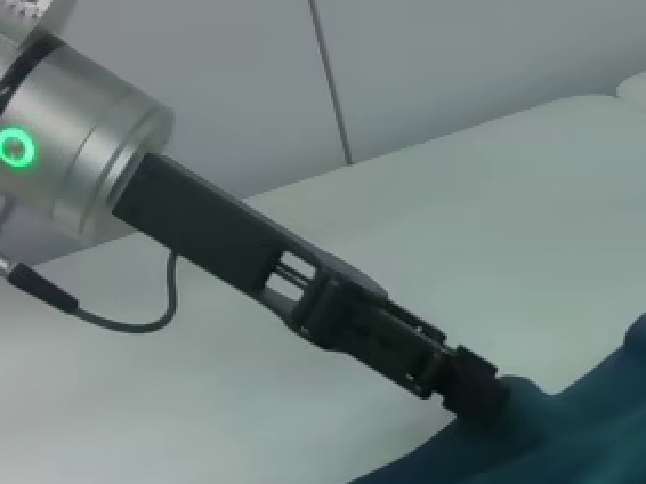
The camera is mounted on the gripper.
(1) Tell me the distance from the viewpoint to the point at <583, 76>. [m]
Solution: 0.907
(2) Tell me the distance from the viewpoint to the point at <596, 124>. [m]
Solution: 0.828
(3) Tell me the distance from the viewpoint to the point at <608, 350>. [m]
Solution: 0.575
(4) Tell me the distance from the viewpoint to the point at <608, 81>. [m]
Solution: 0.913
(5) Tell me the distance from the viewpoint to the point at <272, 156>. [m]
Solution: 0.857
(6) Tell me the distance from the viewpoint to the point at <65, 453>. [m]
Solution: 0.607
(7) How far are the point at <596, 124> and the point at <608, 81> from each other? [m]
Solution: 0.096
